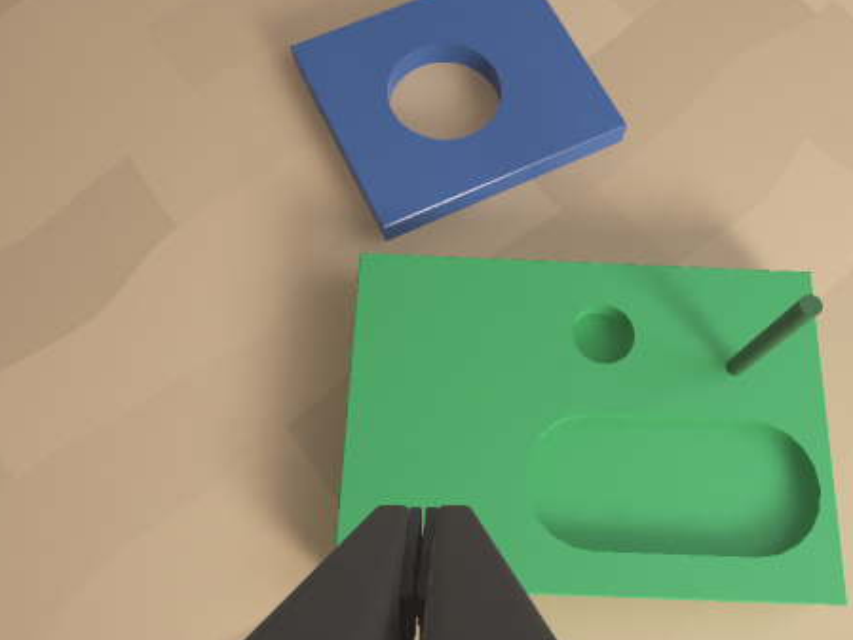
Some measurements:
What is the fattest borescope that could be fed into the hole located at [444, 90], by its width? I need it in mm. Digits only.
49
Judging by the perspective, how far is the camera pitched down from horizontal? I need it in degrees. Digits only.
68
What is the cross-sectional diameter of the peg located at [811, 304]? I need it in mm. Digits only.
7
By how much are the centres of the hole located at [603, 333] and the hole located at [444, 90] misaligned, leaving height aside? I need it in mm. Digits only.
128
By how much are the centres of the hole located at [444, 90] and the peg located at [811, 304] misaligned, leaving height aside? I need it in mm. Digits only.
166
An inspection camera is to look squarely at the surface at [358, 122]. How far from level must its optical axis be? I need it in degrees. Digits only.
90
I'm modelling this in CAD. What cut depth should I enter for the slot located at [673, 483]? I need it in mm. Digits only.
7
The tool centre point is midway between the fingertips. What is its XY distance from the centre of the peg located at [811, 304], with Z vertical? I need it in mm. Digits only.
129
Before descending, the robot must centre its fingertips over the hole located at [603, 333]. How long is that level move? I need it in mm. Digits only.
102
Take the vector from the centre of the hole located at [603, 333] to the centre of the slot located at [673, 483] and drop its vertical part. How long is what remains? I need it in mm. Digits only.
59
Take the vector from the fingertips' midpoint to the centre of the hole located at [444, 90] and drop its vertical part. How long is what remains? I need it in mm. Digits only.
195
